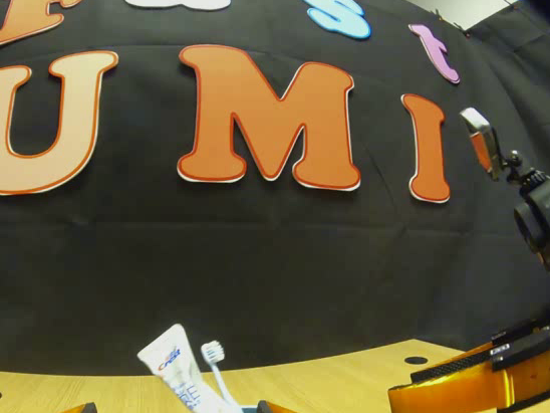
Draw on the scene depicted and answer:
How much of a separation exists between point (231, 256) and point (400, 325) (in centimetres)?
51.0

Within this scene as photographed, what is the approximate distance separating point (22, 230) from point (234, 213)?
0.37m

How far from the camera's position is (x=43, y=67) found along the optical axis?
0.44m

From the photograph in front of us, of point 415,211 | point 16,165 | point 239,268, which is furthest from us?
point 415,211

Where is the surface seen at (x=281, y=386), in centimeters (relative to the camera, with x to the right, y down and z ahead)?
(3.3, 36.8, 51.2)

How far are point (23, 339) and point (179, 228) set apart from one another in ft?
1.23

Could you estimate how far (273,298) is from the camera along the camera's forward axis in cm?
59.9

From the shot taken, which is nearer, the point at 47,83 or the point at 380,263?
the point at 47,83

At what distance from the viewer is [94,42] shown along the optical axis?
482 mm

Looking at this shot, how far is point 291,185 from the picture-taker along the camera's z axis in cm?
61.1

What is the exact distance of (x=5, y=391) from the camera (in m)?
0.31

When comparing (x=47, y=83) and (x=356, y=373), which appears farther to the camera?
(x=356, y=373)

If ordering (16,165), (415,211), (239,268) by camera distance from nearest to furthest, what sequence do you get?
(16,165), (239,268), (415,211)

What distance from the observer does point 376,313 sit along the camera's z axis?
711 millimetres

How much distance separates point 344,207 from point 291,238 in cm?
14.3

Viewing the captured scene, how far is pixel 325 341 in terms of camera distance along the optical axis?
0.65 m

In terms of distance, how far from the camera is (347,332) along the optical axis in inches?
26.57

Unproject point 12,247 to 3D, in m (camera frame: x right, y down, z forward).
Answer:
(-0.426, 0.058, 0.396)

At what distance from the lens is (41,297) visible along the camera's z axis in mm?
414

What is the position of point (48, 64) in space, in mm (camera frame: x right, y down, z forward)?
(-378, -335, 444)

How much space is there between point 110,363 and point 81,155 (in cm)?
43.1

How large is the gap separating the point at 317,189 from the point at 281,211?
0.309 feet
